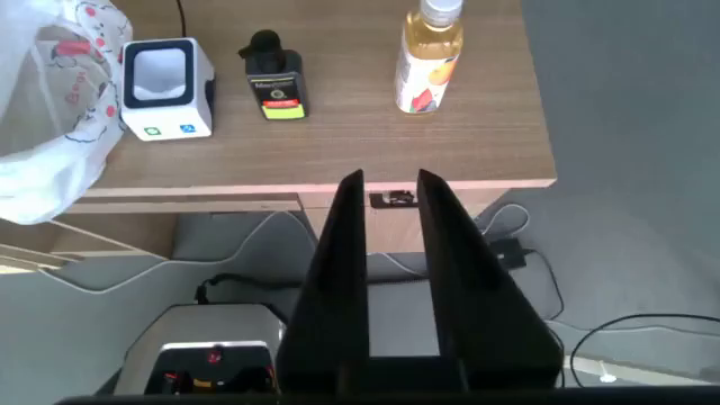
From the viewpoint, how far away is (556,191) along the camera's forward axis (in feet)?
4.234

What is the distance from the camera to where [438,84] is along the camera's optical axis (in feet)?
1.460

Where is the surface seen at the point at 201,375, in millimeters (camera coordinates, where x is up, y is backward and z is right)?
(-406, -856, -364)

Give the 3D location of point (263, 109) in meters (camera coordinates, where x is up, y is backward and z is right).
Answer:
(0.118, -0.477, -0.122)

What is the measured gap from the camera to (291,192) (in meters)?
0.492

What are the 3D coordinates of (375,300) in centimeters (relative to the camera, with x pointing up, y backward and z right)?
(-29.6, -109.5, 4.9)

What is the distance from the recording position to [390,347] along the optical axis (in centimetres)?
104.9

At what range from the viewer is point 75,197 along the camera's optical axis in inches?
17.74

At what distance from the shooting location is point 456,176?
49.1 centimetres

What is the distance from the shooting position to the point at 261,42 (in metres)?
0.402

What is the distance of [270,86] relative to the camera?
0.433 meters

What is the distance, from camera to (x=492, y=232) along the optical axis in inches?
48.70

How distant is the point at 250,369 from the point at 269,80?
719 mm
